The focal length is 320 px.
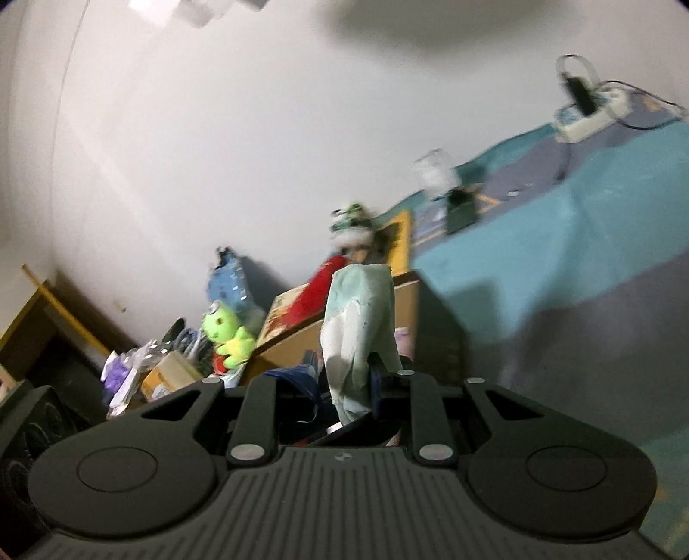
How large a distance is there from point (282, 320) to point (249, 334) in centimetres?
11.2

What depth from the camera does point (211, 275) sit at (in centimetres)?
100.3

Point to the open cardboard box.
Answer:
[301, 344]

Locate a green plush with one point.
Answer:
[226, 331]

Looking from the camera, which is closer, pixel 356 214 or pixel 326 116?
pixel 326 116

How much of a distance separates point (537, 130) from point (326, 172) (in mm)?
477

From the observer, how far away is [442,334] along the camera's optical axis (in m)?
0.312

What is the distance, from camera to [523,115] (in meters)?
0.501

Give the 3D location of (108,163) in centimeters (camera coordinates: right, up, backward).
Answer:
(-81.8, 40.2, -83.3)

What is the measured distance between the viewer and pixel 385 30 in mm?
462

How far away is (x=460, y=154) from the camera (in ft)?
1.976

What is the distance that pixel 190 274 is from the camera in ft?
3.615

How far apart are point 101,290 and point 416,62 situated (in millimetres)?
1878

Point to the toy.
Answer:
[359, 318]

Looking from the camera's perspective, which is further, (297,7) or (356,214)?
(356,214)

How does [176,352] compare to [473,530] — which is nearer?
[473,530]

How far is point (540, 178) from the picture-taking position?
17.60 inches

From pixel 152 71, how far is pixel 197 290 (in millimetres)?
812

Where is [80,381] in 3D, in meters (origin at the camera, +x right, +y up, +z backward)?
(-2.849, -1.093, -2.449)

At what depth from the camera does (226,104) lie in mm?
640
